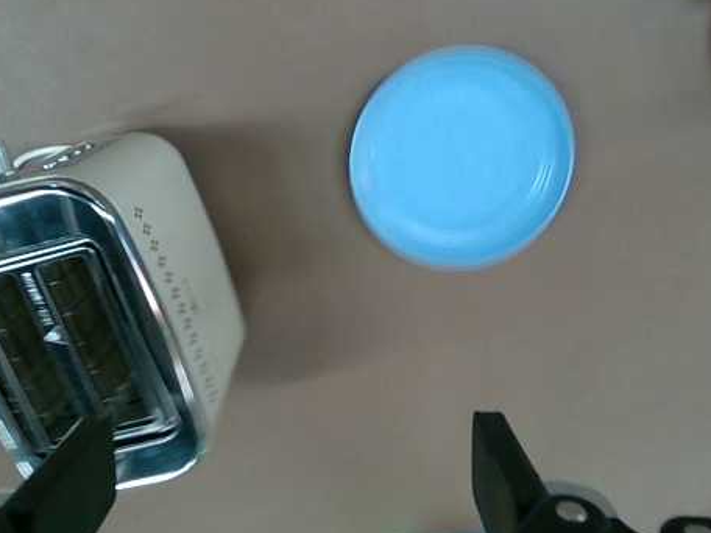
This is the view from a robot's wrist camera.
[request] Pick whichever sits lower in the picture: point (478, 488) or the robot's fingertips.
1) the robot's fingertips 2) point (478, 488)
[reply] 2)
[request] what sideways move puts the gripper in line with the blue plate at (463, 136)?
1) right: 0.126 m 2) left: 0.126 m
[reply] 1)
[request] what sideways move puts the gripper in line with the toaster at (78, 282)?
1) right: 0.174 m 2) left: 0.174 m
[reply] 2)
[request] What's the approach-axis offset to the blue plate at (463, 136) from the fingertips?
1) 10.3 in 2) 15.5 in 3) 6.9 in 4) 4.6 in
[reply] 2)
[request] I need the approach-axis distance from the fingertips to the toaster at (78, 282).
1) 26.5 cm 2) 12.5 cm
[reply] 1)
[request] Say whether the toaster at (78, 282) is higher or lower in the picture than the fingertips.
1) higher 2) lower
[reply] 1)
